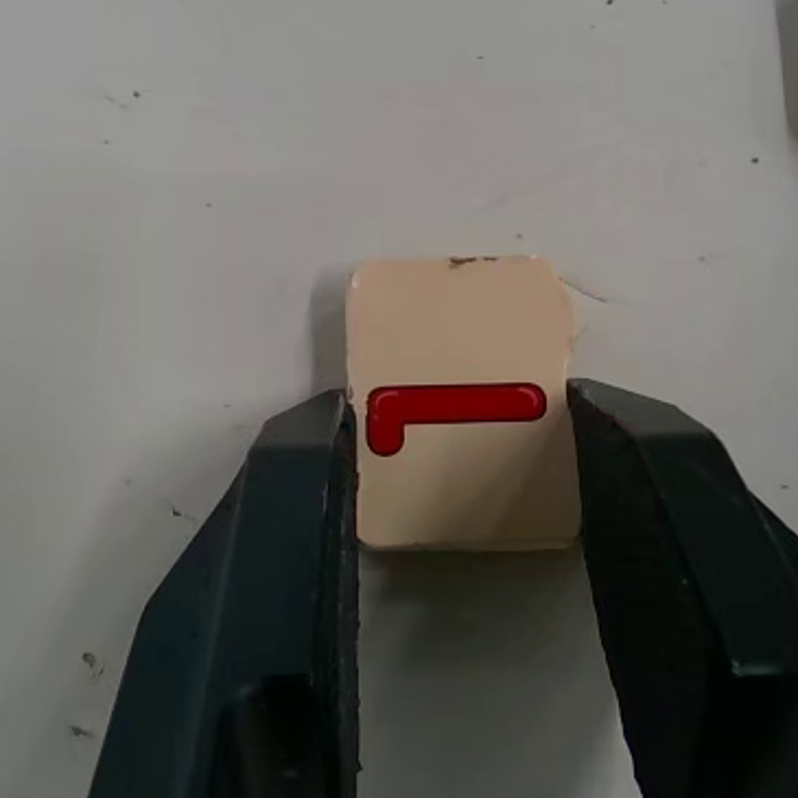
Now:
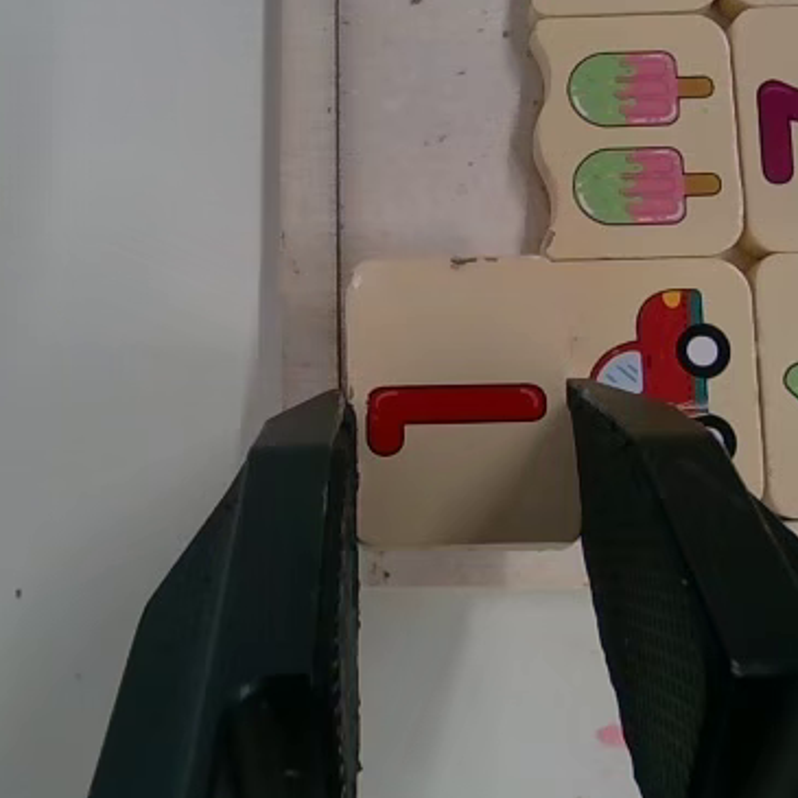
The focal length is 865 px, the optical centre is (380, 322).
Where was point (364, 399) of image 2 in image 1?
on the gripper
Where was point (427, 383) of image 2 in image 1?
moved
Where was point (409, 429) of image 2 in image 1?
moved
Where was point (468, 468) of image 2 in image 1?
moved
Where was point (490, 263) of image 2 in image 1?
moved
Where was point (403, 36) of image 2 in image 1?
out of view
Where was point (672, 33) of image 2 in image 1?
out of view
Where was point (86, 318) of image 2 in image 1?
out of view
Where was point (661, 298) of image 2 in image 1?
out of view
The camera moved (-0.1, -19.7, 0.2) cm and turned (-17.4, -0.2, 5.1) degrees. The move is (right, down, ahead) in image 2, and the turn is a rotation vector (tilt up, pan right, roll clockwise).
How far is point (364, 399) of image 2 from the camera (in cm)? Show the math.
In image 1: it moves with the camera, so can't triangulate
Depth by eye ≈ 9.9 cm
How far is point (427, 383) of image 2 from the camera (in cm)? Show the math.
In image 1: it moved, so can't triangulate
Depth by eye ≈ 9.9 cm
